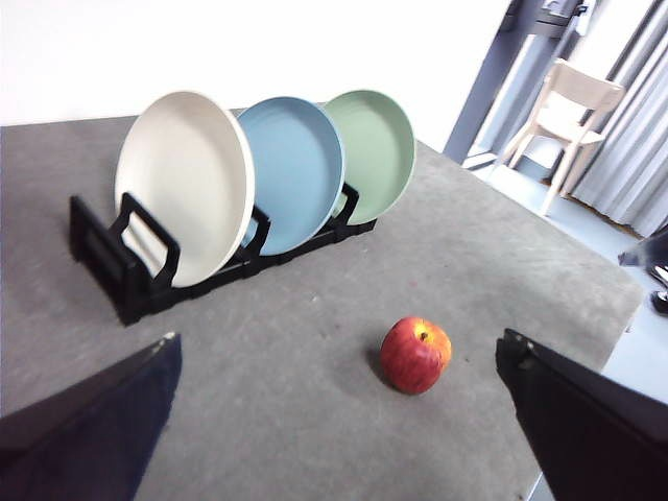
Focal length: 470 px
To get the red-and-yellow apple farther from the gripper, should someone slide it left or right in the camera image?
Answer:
right
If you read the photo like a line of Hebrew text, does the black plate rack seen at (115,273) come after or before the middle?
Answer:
after
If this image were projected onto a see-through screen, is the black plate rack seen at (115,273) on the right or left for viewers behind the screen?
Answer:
right
